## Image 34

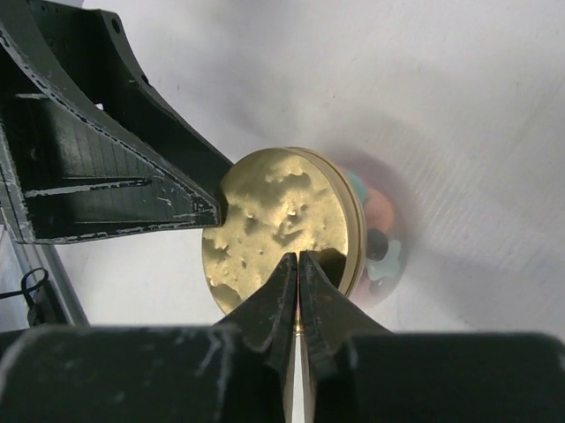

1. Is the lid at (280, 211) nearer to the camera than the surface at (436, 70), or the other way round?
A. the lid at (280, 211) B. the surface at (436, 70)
A.
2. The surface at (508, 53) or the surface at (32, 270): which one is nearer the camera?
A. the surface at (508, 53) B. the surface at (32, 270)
A.
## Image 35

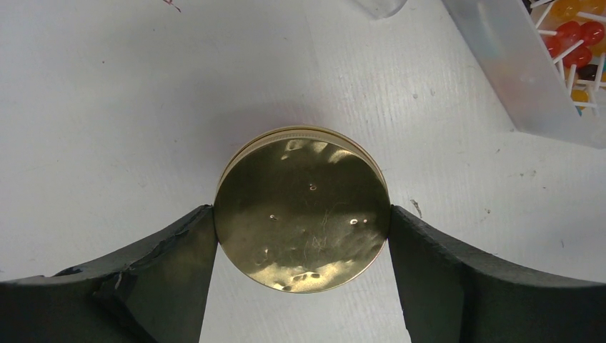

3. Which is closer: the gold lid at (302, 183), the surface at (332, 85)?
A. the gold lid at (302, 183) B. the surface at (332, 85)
A.
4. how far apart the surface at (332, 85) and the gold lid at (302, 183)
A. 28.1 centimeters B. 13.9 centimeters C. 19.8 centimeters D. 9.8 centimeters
D.
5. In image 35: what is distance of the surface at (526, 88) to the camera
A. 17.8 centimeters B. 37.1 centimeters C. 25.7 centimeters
A.
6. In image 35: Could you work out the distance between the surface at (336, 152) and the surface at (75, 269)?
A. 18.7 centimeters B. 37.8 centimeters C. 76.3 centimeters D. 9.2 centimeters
D.
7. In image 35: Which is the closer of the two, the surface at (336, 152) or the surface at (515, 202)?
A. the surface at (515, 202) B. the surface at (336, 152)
B.
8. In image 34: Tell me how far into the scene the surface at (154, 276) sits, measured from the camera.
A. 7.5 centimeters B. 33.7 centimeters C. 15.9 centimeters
B.
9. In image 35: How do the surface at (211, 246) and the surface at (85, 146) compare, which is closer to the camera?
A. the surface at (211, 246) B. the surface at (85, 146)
A.
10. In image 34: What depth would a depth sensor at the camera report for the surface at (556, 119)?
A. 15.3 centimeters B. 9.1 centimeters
A.
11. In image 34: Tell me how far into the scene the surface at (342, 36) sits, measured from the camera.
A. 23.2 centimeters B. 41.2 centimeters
A.
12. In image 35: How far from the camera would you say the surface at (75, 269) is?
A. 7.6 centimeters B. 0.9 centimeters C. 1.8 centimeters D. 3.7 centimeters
A.
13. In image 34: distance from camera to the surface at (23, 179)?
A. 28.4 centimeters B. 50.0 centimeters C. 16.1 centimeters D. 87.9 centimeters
C.
